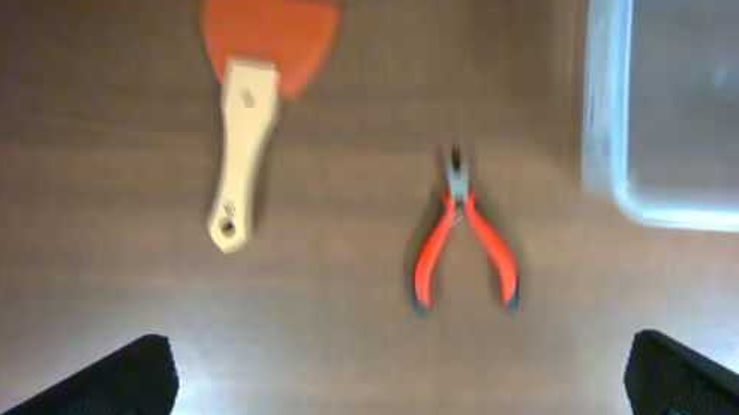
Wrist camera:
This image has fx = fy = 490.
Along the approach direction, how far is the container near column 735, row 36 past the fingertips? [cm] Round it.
26cm
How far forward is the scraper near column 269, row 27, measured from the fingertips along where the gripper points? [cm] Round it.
28cm
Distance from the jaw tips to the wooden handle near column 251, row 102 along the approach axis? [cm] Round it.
25cm
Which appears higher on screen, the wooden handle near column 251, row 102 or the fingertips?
the wooden handle near column 251, row 102
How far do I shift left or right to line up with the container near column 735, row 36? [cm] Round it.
22cm to the right
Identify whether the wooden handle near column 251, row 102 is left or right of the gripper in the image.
left
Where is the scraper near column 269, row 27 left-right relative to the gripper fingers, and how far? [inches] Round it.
4in to the left
